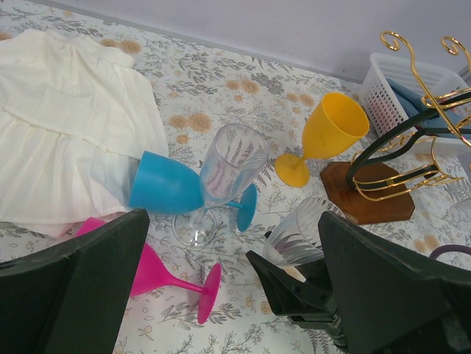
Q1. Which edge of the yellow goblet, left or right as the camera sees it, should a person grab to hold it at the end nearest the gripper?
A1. Left.

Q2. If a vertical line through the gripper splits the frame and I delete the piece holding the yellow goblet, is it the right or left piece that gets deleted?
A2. Right.

